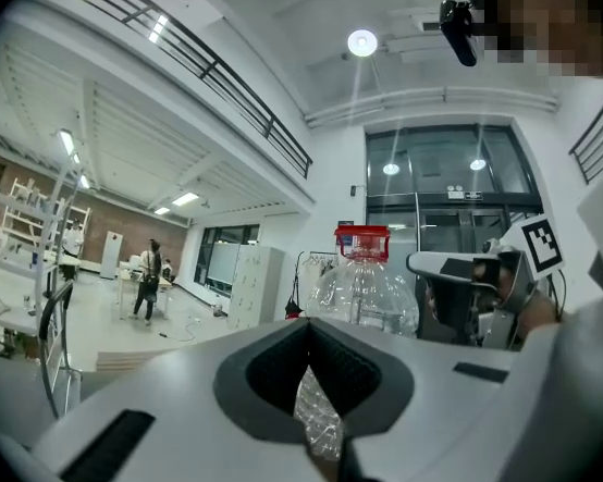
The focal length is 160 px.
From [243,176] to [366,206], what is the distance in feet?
7.52

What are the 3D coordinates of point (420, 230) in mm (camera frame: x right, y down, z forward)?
(2034, -178, 2444)

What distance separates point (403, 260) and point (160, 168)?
4694 millimetres

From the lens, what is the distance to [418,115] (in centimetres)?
246.5

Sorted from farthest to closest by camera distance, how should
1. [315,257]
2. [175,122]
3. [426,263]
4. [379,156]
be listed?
[379,156] > [315,257] > [175,122] > [426,263]

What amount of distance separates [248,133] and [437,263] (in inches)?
86.83

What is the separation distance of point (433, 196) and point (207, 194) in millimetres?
4662

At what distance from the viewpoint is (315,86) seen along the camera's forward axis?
115.09 inches

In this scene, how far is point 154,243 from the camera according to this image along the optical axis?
234.0cm

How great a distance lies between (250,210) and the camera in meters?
4.15

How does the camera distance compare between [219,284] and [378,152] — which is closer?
[378,152]

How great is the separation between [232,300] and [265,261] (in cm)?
116.4

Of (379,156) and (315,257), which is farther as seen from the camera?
(379,156)

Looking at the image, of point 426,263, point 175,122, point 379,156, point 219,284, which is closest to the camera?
point 426,263

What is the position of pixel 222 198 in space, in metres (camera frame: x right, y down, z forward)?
(-1.881, -1.004, 3.649)

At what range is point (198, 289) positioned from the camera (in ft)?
16.12

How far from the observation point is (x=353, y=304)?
0.921 ft

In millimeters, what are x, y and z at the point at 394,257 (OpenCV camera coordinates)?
(1599, 288, 2606)

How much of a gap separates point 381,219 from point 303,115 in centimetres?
308.9

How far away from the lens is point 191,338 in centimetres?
226.5

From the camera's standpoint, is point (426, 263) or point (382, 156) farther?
point (382, 156)

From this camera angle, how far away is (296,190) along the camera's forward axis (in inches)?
109.51

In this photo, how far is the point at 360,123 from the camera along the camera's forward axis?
10.305 feet
